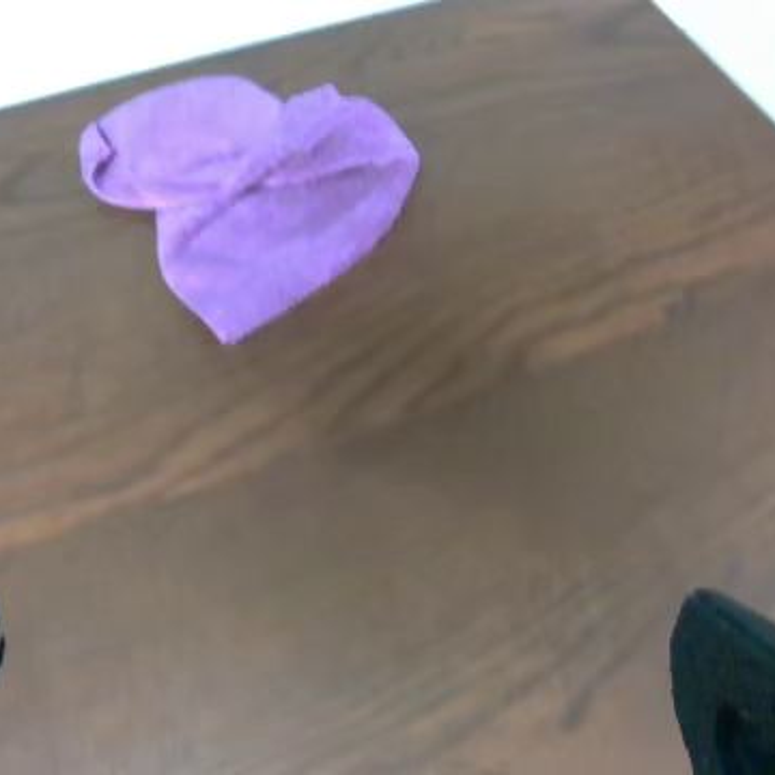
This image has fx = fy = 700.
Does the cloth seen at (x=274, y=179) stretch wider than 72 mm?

Yes

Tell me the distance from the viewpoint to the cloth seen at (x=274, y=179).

I'd say 18.5 in.

